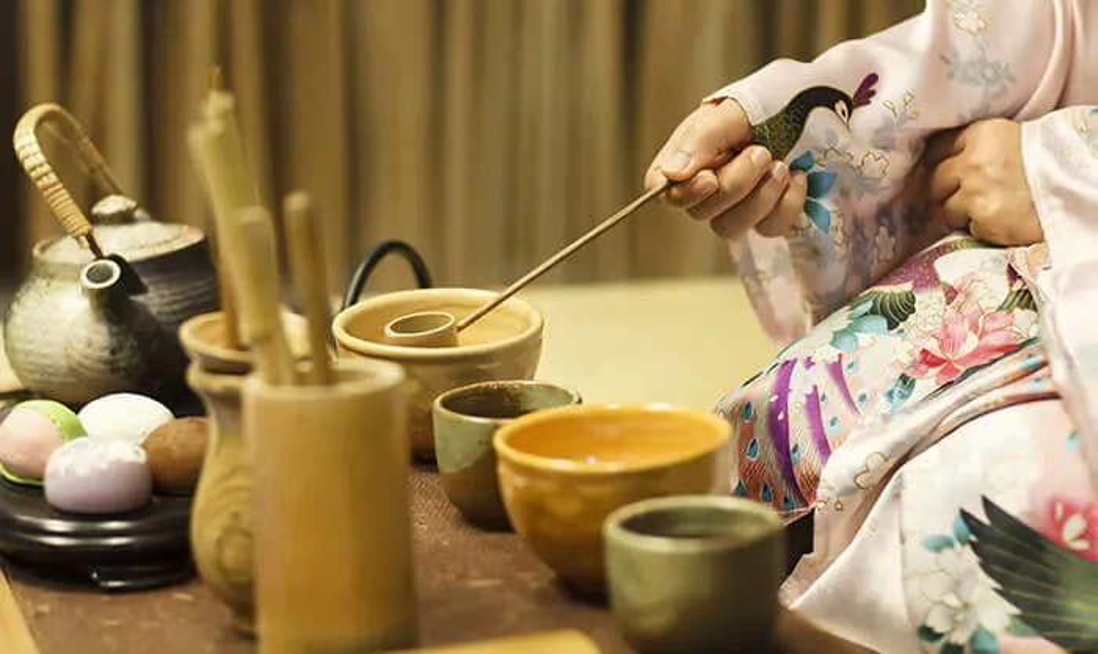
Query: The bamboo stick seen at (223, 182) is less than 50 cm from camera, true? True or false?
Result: False
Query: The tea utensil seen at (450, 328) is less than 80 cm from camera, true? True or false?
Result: False
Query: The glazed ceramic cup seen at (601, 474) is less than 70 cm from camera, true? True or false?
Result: False
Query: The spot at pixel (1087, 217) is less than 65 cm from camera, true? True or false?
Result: False
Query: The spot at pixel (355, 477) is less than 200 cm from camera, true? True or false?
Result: True
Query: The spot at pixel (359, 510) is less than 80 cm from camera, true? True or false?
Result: False
